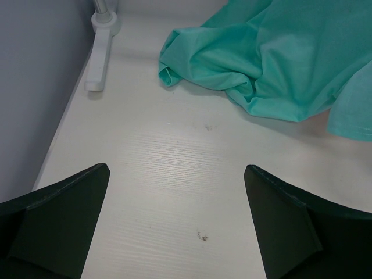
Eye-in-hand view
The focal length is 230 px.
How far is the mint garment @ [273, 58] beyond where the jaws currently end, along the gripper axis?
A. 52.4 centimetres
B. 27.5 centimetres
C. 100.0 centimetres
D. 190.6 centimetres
B
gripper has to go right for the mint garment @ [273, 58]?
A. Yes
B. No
A
